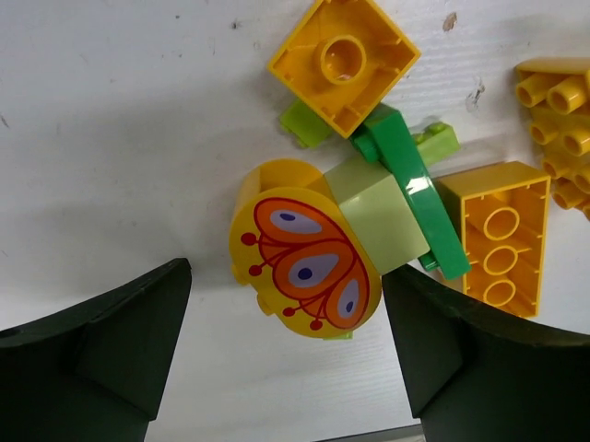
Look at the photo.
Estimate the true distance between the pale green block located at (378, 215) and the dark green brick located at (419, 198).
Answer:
1.4 cm
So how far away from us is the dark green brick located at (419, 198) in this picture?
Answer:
11.2 cm
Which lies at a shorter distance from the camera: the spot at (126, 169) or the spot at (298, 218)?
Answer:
the spot at (298, 218)
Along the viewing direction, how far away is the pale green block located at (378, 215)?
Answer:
11.3 cm
